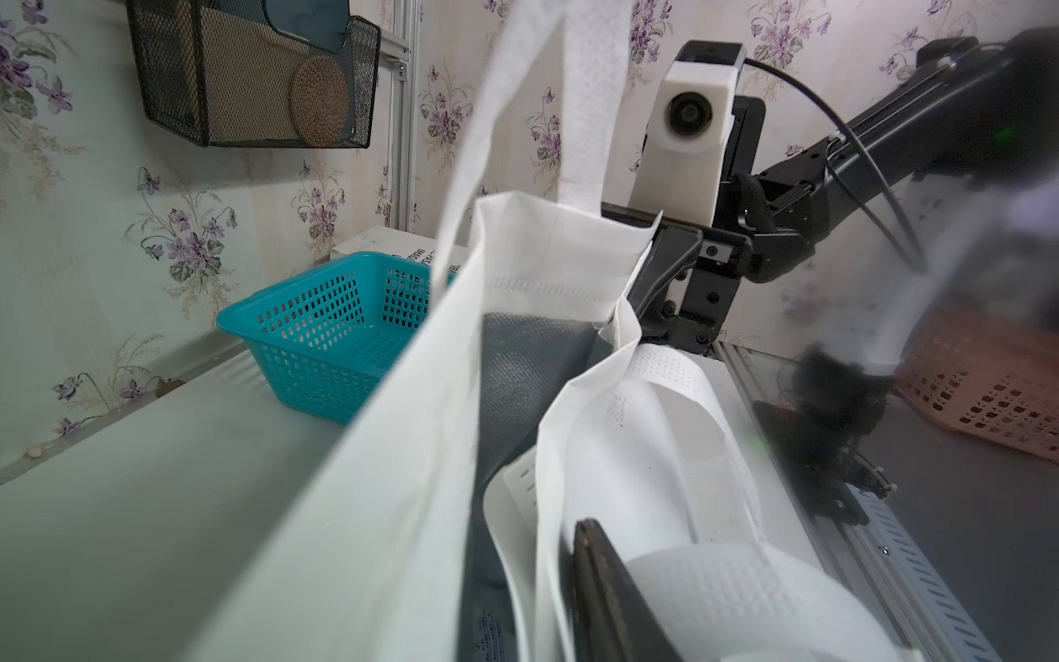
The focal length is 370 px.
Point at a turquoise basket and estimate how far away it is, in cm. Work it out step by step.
Pixel: (325, 327)
Endpoints: (268, 381), (411, 261)
Span in pixels = √((411 - 268)² + (381 - 261)²) = 187 px
Actual span ≈ 24.7 cm
Distance = focal length × actual span / span in pixels = 370 × 24.7 / 187 = 48.9 cm
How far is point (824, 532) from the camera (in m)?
0.414
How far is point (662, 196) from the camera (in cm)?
21.9
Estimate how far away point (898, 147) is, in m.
0.285
